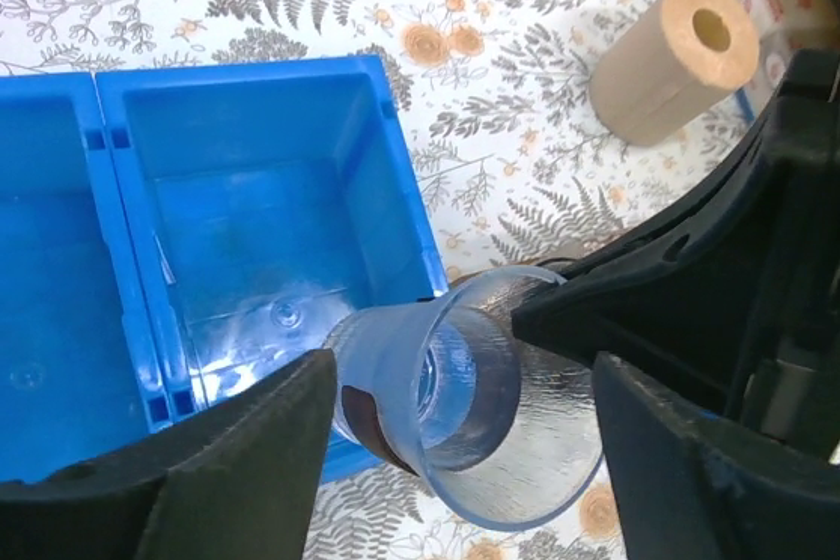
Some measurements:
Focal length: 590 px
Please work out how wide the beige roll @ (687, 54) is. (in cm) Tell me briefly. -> The beige roll @ (687, 54) measures 9 centimetres across.
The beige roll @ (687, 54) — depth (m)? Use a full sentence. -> Along the camera's viewing axis, the beige roll @ (687, 54) is 0.47 metres out.
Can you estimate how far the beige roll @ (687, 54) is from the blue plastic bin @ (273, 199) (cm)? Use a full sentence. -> In the real scene, the blue plastic bin @ (273, 199) and the beige roll @ (687, 54) are separated by 34 centimetres, point to point.
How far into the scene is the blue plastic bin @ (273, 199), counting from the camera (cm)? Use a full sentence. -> The estimated depth of the blue plastic bin @ (273, 199) from the camera is 42 centimetres.
